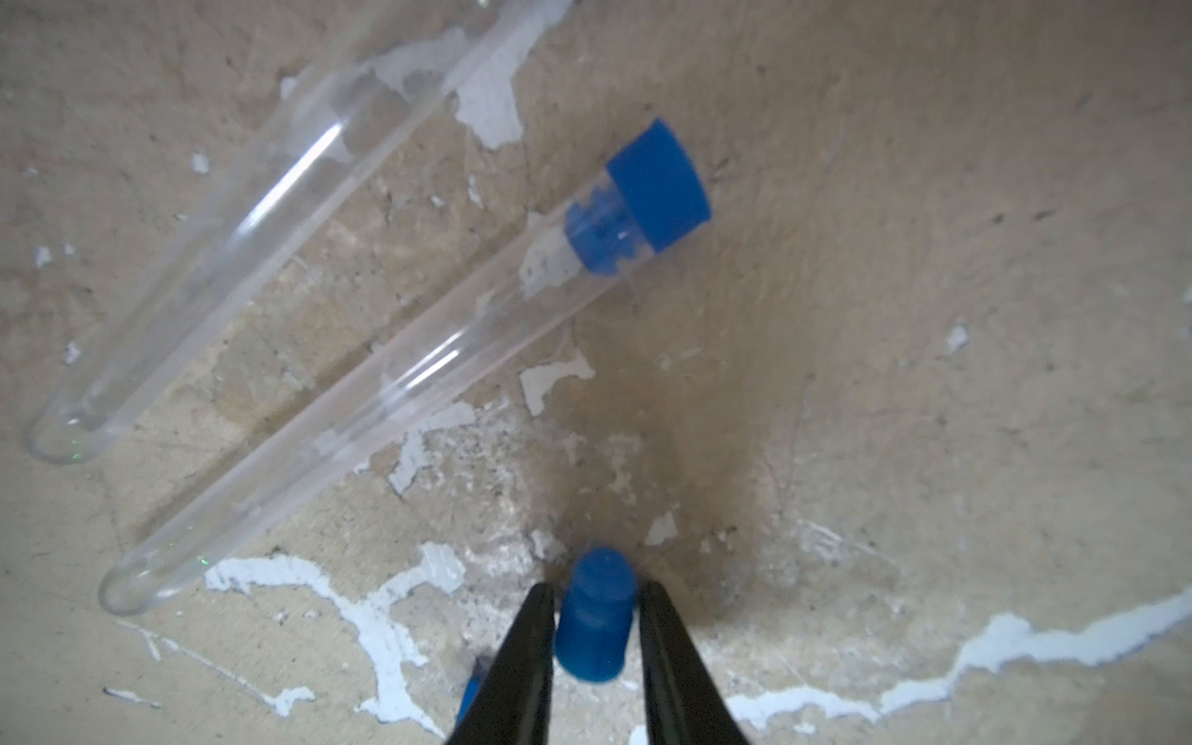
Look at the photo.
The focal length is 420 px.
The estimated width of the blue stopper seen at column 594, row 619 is 1.6 cm.
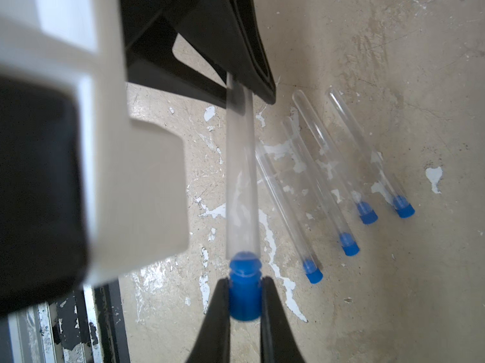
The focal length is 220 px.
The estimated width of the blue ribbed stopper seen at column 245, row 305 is 1.3 cm.
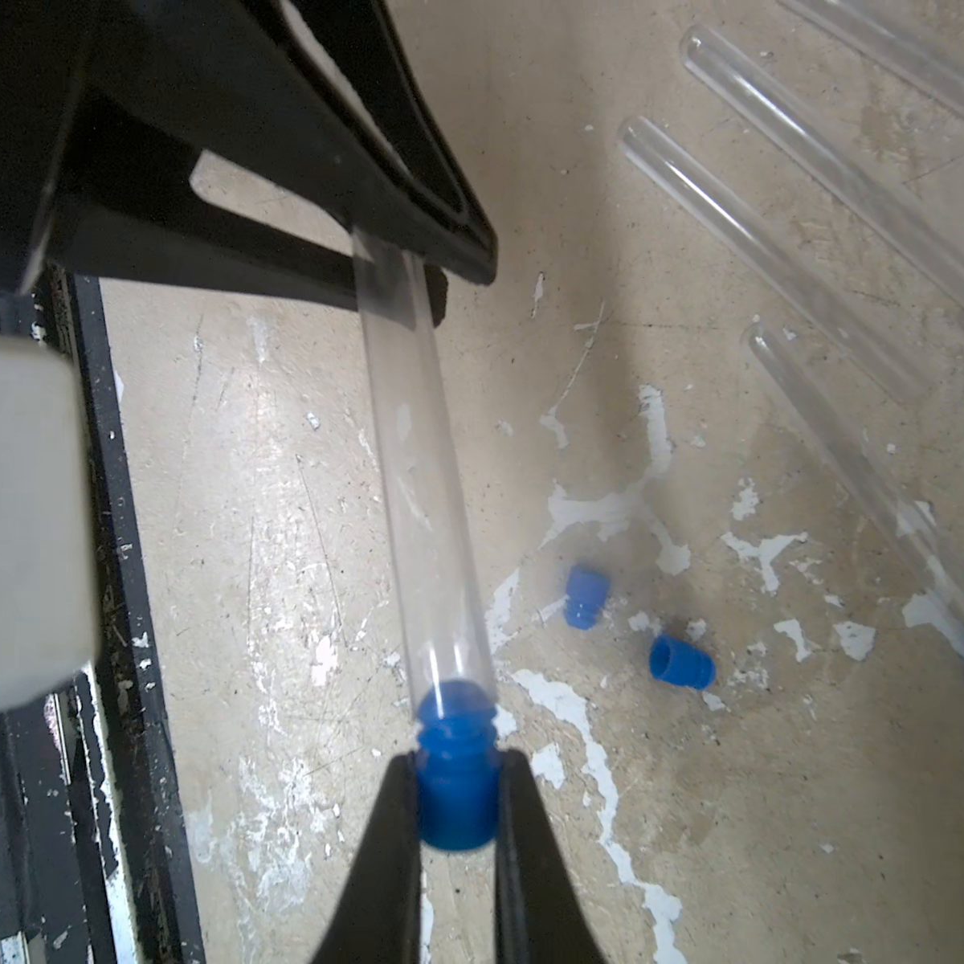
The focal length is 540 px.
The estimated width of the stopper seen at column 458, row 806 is 1.3 cm.
